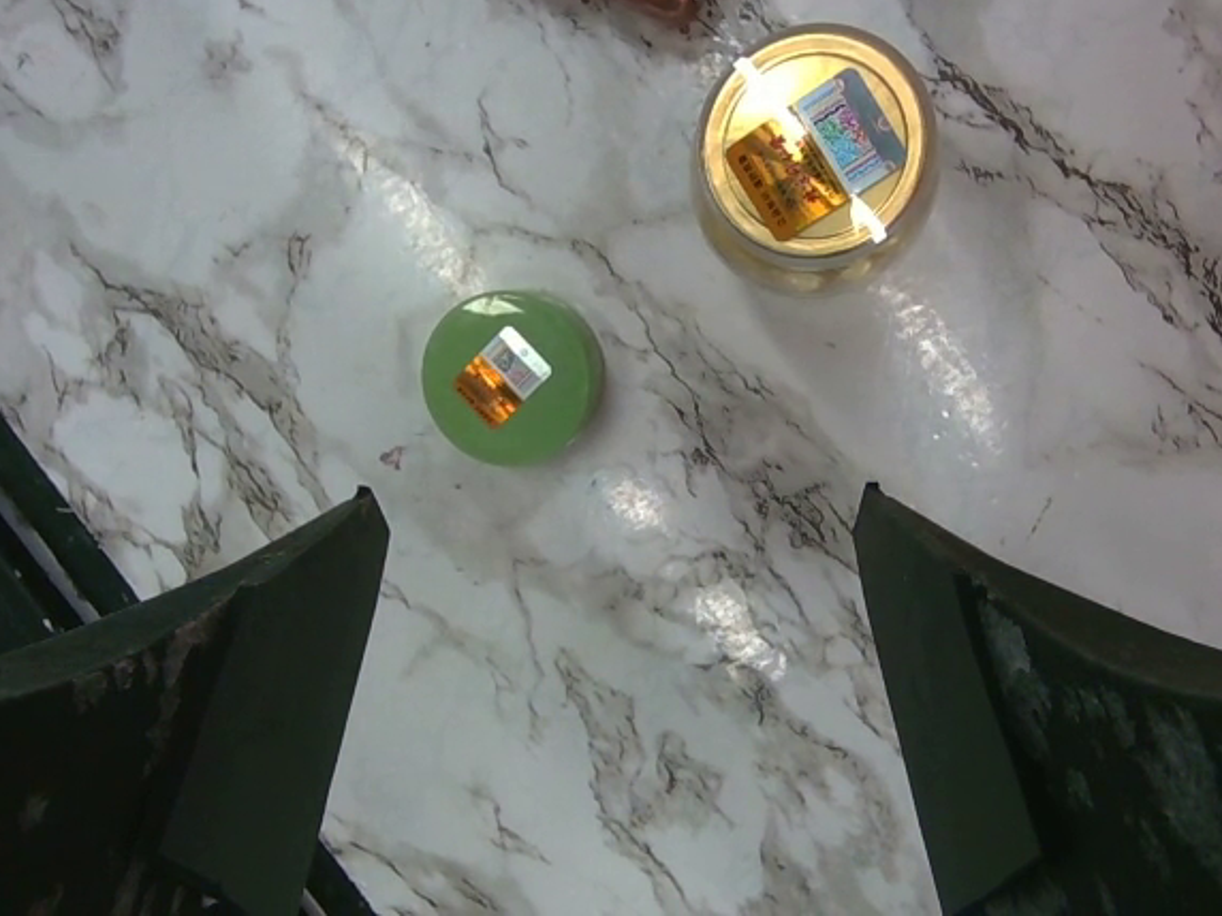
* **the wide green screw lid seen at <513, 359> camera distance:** 0.232 m
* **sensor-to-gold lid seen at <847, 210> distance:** 0.138 m
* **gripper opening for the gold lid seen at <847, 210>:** 0.038 m
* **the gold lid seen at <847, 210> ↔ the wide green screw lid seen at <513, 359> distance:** 0.118 m
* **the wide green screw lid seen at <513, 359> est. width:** 0.051 m
